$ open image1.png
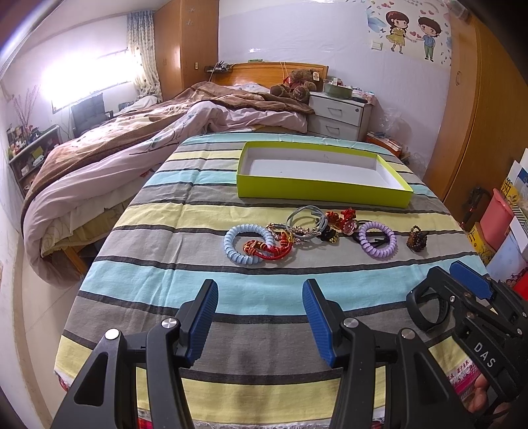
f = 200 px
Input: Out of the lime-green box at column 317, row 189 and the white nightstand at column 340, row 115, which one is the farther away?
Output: the white nightstand
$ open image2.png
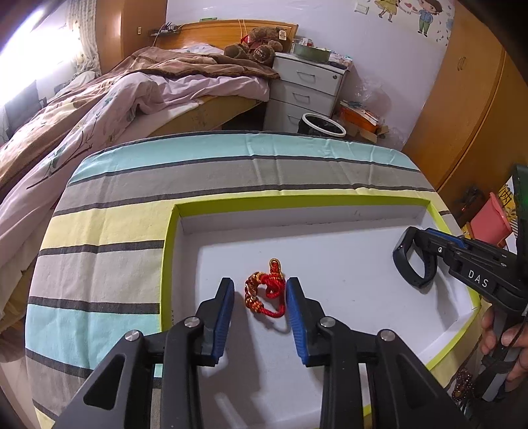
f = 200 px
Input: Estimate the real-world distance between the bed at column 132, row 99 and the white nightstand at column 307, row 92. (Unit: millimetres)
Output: ~908mm
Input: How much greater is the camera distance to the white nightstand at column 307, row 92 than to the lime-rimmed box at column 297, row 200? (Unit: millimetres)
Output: ~770mm
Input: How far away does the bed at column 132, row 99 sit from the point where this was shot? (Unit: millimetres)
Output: ~393mm
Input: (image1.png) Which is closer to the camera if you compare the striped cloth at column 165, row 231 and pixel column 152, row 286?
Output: pixel column 152, row 286
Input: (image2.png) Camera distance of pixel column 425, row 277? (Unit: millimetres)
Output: ~143mm
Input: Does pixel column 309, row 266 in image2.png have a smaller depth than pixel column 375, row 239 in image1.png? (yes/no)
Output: yes
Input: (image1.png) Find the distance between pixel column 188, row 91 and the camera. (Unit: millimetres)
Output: ~1771mm
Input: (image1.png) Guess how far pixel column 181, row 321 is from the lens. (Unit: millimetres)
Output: ~80mm
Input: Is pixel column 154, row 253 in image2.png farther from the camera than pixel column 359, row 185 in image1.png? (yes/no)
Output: no
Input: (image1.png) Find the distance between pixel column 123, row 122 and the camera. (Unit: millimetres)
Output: ~1058mm
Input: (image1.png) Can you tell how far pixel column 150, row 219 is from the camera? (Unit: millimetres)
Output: ~232mm
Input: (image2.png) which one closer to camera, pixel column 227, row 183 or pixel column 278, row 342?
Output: pixel column 278, row 342
